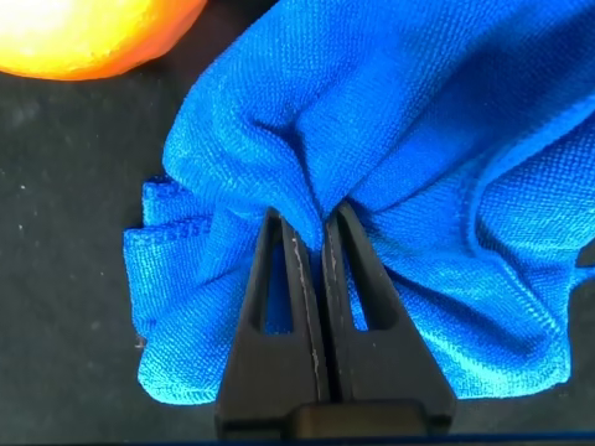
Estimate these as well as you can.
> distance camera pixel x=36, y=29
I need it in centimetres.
6.6 cm
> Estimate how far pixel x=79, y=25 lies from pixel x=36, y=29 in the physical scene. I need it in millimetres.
7 mm
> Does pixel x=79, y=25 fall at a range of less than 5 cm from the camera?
no
